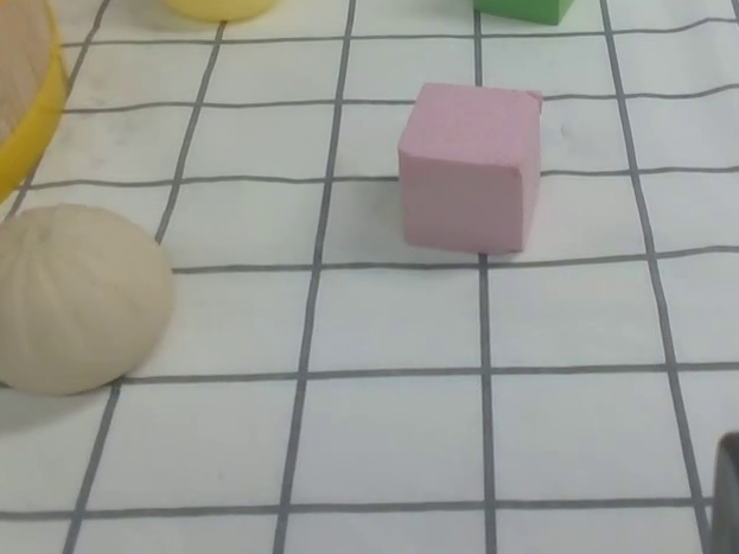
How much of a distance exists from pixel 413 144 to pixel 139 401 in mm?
98

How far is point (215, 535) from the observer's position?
0.248 m

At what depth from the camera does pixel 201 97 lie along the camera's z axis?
37.2 cm

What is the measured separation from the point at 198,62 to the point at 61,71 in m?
0.046

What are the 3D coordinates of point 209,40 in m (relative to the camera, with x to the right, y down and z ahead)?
(-0.058, -0.086, 0.397)

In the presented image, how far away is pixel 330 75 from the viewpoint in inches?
14.77

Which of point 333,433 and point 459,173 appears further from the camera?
point 459,173

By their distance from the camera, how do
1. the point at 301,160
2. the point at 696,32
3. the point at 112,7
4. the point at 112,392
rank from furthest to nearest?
1. the point at 112,7
2. the point at 696,32
3. the point at 301,160
4. the point at 112,392

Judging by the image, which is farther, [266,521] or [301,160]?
[301,160]

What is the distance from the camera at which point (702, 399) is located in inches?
10.25

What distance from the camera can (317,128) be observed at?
13.94 inches

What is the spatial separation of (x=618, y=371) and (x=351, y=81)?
6.07 inches

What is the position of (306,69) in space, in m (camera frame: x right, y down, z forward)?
(-0.022, -0.073, 0.379)

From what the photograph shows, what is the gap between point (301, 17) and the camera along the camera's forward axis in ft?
1.326

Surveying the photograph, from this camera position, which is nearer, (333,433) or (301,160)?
(333,433)

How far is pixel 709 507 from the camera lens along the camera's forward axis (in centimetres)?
23.9

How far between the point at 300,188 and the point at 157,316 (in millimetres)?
74

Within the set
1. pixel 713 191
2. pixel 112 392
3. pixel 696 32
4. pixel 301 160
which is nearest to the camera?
pixel 112 392

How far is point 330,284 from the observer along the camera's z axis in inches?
11.89

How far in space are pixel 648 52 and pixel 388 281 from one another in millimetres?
138

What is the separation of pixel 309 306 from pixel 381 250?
0.028 m

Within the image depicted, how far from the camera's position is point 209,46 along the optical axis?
395 mm

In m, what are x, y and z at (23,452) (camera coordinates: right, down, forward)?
(-0.084, 0.043, 0.271)
